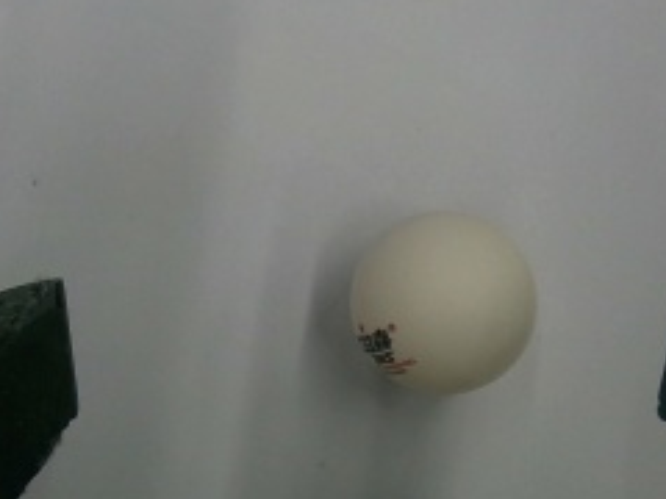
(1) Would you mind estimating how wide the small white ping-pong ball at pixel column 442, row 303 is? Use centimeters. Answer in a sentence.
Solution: The width across the small white ping-pong ball at pixel column 442, row 303 works out to 3.8 centimeters.
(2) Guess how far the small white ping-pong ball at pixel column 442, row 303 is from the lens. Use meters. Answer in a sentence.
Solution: From where the picture was taken, the small white ping-pong ball at pixel column 442, row 303 is about 0.119 meters away.
